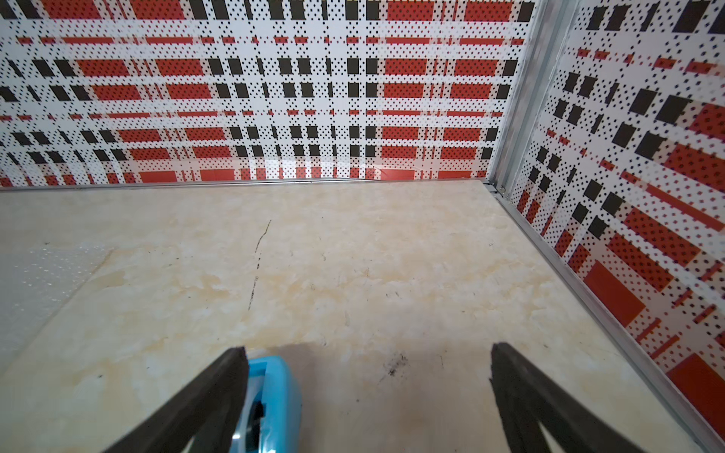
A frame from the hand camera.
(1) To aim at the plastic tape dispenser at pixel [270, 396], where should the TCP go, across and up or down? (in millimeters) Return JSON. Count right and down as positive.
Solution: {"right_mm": -59, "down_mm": 76}
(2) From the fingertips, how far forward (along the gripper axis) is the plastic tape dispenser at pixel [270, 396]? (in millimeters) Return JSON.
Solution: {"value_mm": 35}
